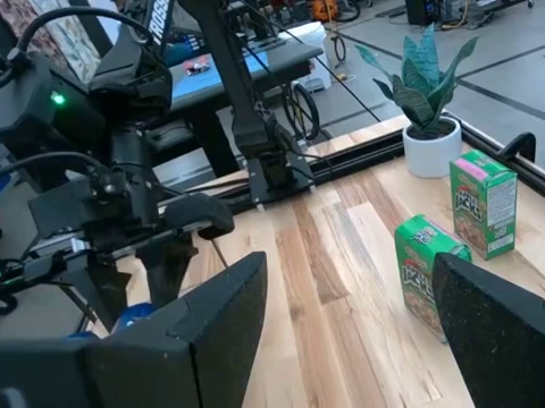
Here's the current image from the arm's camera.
Q1. Is the width of the green cereal box located at (484,180) smaller than 20 cm?
A: No
B: Yes
A1. B

Q2. Identify the direction, left or right, in which the potted plant must move to be horizontally centred in the picture.
A: left
B: right
A2. A

Q3. Regarding the picture, is the potted plant down or up from the green cereal box located at (484,180)?
A: up
B: down
A3. A

